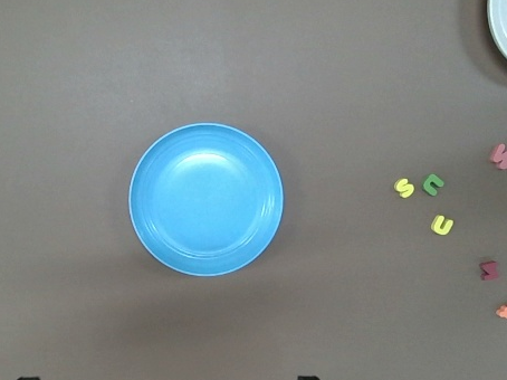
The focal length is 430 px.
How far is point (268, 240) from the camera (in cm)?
56.3
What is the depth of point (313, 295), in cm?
60.6
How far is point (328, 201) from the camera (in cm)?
58.5
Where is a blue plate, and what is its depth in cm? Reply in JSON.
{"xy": [206, 187], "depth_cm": 56.9}
